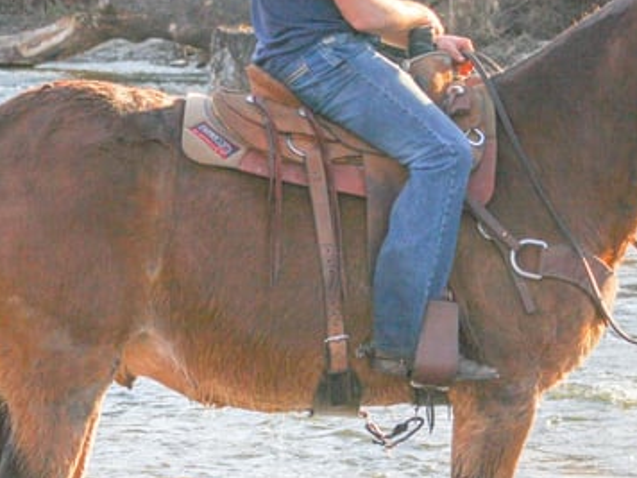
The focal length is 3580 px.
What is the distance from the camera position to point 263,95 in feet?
36.4

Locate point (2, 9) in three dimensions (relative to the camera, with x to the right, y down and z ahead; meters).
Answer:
(-4.54, -3.29, 51.51)

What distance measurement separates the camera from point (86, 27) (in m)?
41.9

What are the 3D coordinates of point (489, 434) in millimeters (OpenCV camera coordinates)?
(518, 592, 10866)

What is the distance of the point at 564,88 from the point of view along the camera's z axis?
1126 centimetres

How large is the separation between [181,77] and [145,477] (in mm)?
26204

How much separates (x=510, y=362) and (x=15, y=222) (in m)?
1.56

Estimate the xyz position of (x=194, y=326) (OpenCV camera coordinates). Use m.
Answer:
(-0.38, 0.27, 10.84)

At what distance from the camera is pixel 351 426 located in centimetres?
1759

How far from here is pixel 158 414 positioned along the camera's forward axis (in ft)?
59.0

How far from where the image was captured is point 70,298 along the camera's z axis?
10.5m

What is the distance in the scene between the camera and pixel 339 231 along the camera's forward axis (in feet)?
35.4

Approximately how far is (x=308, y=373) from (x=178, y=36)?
98.8 feet

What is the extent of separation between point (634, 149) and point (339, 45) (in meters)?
1.04

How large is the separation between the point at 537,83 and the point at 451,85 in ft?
1.19

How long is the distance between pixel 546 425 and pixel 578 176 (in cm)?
625

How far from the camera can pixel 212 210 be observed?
10758 mm

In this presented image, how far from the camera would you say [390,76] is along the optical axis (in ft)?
35.2
